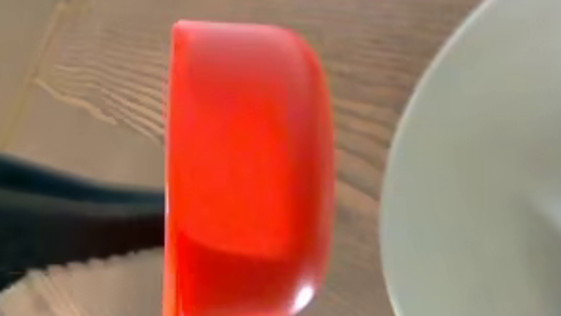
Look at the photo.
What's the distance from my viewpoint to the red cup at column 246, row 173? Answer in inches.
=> 3.9in
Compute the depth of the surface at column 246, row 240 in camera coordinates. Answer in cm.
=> 9.7cm
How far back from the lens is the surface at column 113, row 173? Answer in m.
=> 0.569m
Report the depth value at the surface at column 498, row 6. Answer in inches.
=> 8.8in
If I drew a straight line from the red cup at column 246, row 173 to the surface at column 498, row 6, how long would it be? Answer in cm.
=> 15.5cm
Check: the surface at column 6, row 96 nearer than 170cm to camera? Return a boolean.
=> true
